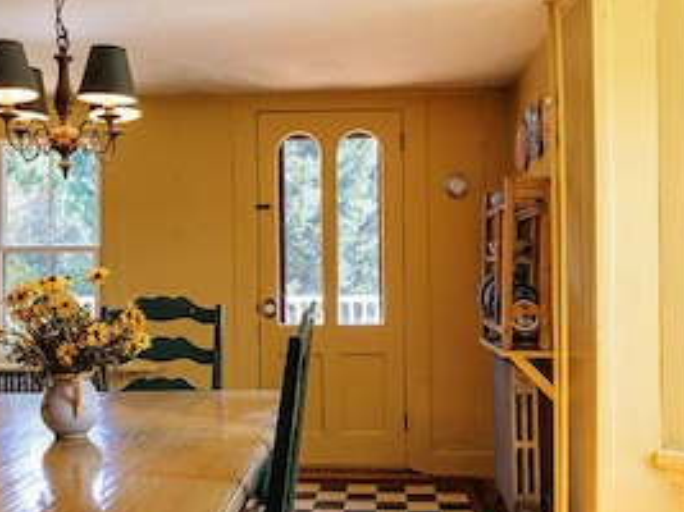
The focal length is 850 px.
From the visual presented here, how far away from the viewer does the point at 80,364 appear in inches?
80.8

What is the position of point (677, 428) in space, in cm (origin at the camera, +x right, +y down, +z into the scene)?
(115, 60, 292)

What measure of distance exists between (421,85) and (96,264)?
221cm

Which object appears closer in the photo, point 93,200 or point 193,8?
point 193,8

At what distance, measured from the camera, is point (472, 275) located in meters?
4.99

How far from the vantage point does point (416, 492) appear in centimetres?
458

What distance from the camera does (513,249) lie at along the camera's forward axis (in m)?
3.62

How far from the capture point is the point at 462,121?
197 inches

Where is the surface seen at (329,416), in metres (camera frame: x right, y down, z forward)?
(-0.08, 0.96, 5.03)

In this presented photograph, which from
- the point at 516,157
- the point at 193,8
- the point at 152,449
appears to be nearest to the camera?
the point at 152,449

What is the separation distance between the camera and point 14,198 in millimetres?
5213

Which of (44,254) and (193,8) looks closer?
(193,8)

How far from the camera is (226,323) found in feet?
16.5

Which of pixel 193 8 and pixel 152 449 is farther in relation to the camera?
pixel 193 8

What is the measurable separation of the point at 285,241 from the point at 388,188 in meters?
0.69

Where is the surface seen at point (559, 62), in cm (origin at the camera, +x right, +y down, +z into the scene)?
(87, -77, 342)

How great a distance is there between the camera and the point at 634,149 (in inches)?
116

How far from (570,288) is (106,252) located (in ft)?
9.58

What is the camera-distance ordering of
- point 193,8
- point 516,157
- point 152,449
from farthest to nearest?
point 516,157
point 193,8
point 152,449

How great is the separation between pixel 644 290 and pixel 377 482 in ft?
7.74

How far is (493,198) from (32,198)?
2895mm

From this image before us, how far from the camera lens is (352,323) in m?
5.05

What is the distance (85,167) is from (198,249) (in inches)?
33.7
